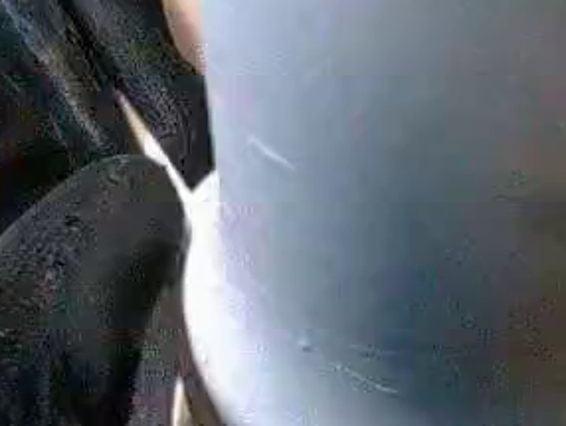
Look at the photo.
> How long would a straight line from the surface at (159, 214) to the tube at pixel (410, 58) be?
4.7 centimetres
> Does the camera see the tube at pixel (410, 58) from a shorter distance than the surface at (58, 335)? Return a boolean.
true
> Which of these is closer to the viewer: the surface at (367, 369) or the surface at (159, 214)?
the surface at (367, 369)
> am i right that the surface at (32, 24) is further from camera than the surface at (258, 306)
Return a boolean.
true
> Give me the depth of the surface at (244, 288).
6.9 centimetres
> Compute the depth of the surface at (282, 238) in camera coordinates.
6.2 centimetres
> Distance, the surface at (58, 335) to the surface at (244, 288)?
1.6 centimetres
